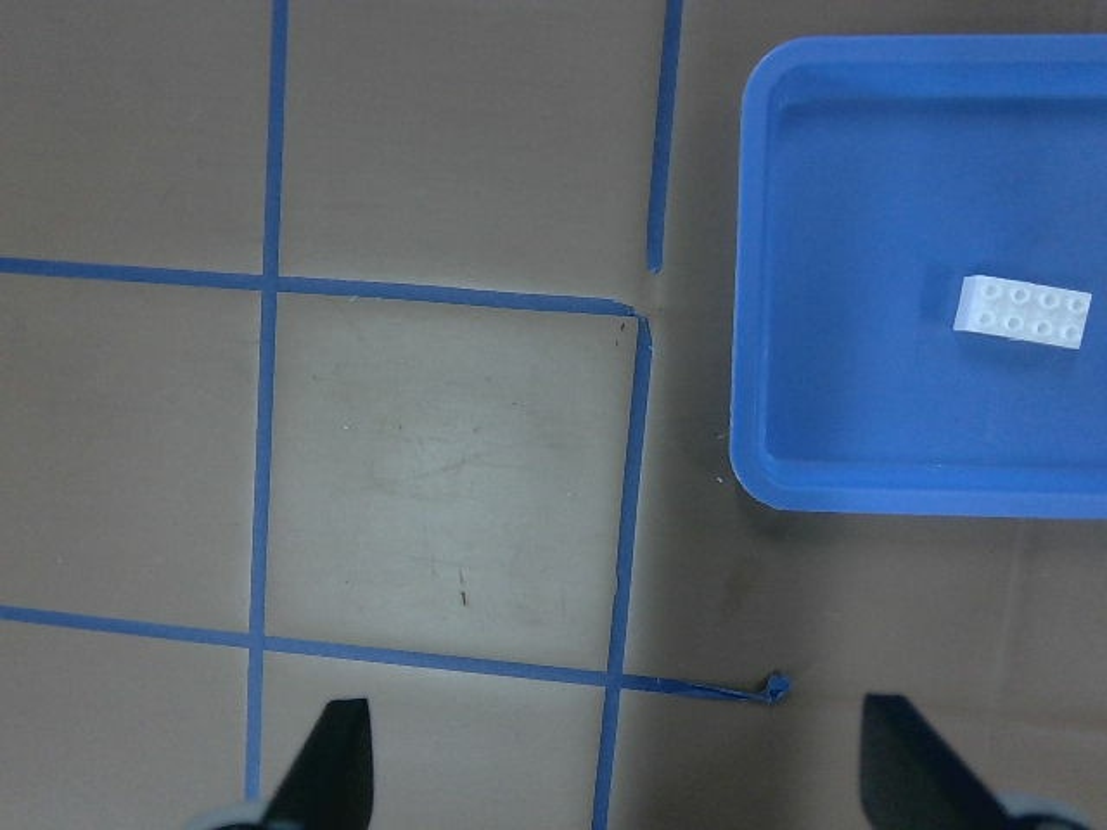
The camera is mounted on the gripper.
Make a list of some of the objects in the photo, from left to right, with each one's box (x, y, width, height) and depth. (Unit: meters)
blue plastic bin: [732, 36, 375, 481], 0.471 m
white toy brick: [953, 275, 138, 74], 0.456 m

